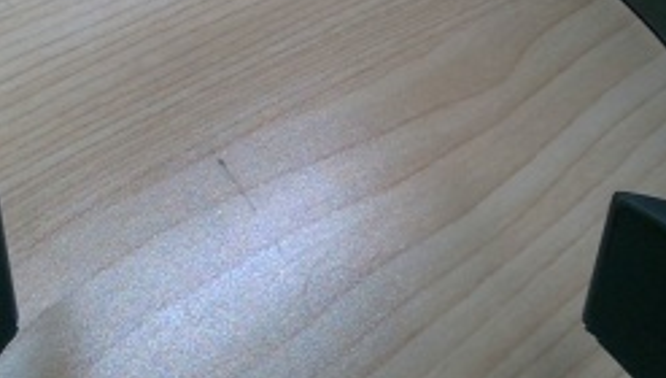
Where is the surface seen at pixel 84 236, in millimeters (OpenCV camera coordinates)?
(-51, 10, 115)

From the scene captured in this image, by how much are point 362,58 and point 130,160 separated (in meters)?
0.06

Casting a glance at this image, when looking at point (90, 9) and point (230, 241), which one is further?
point (90, 9)

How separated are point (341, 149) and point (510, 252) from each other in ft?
0.14

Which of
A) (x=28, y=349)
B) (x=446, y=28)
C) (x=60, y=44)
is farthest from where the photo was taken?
(x=446, y=28)

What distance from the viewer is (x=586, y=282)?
0.437 ft

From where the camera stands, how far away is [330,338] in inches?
4.56

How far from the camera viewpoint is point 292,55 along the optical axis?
0.15 m

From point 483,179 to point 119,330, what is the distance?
87mm

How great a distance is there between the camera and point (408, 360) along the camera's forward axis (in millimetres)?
117

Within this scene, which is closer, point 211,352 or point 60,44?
point 211,352

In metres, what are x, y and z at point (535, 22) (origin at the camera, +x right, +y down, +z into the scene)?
(0.053, -0.044, 0.167)

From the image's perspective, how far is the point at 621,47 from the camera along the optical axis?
169mm

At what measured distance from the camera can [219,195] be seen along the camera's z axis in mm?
125

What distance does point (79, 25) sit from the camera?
13.8cm

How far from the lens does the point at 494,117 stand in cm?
14.9

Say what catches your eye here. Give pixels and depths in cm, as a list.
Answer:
- bare desk (262,198): 12.7 cm

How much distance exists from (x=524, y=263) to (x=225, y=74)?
0.08 m
